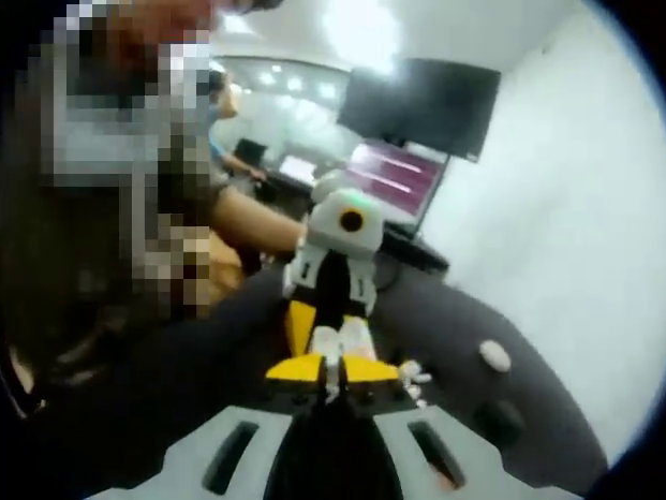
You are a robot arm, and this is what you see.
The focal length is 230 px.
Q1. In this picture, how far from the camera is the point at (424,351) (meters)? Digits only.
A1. 0.238

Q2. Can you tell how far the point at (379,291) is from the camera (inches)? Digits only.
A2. 14.5

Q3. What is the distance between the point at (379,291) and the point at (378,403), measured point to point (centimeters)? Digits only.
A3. 31.1

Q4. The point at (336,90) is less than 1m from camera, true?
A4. no

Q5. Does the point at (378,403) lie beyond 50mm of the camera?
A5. yes

